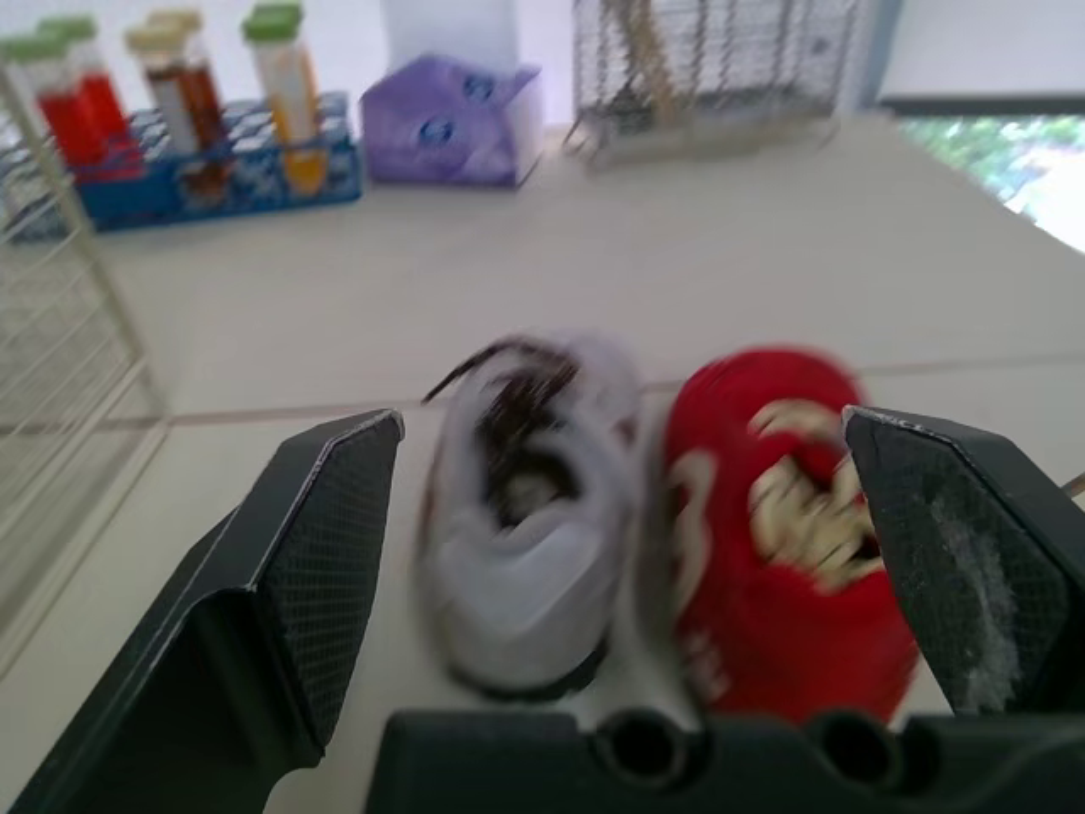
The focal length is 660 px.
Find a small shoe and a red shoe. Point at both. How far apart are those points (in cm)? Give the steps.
Small shoe: pixel (533, 492), depth ~ 17.6 cm
Red shoe: pixel (792, 631), depth ~ 14.9 cm
Difference across the image ~ 6.6 cm
Depth difference = 17.6 - 14.9 = 2.7 cm
Straight-line distance = sqrt(difference across the image**2 + depth difference**2) = sqrt(6.6**2 + 2.7**2) = 7.1 cm
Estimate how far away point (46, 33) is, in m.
0.405
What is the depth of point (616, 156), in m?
0.515
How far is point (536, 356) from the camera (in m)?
0.208
